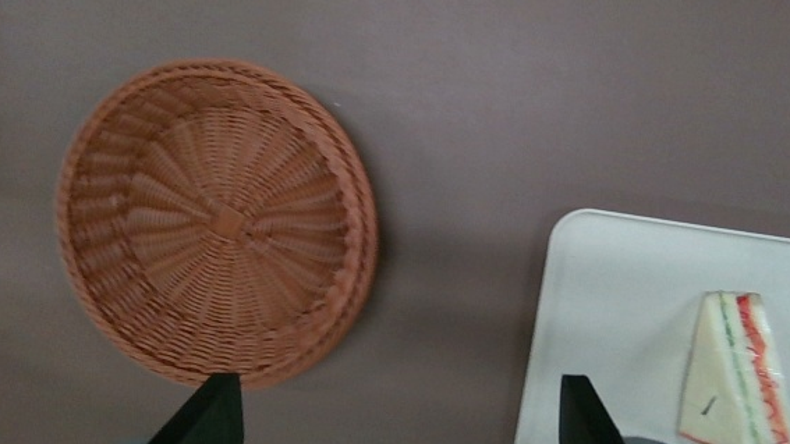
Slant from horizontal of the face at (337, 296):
57°
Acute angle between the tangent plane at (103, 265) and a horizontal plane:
58°
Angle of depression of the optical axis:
77°
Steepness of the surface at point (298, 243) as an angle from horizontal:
1°
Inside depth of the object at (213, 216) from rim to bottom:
45 millimetres
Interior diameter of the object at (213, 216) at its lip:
274 millimetres
